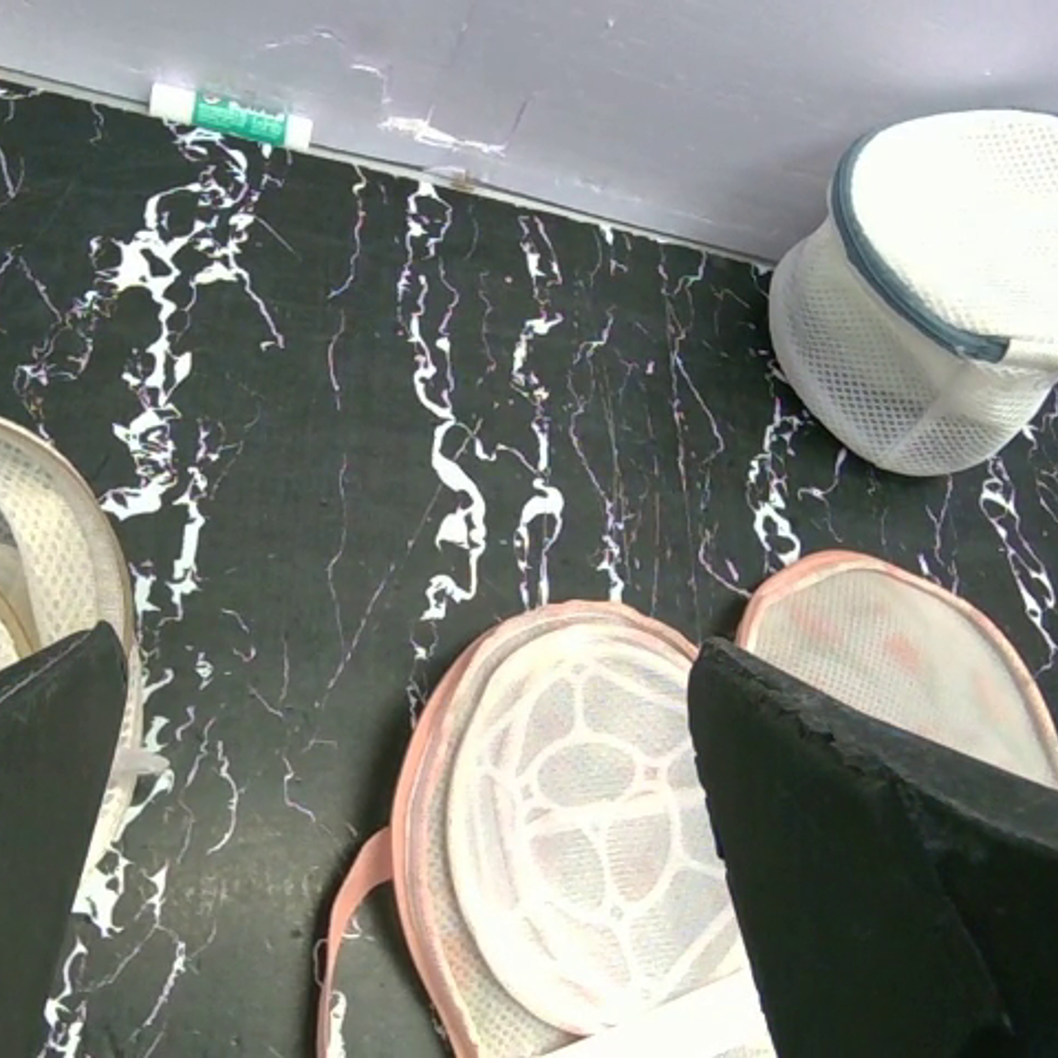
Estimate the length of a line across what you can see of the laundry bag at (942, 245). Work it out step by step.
Real size ≈ 14.8 cm
Edges: (859, 141), (1053, 384)
Apparent size = √((1053 - 859)² + (384 - 141)²) = 311 px
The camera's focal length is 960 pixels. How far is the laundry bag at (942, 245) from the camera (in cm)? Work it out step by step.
Distance from the camera = focal length × real size / apparent size = 960 × 14.8 / 311 = 45.7 cm
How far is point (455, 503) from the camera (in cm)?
42.7
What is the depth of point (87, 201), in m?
0.43
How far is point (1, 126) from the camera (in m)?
0.43
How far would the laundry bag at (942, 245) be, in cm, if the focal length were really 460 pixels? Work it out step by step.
Distance from the camera = focal length × real size / apparent size = 460 × 14.8 / 311 = 21.9 cm
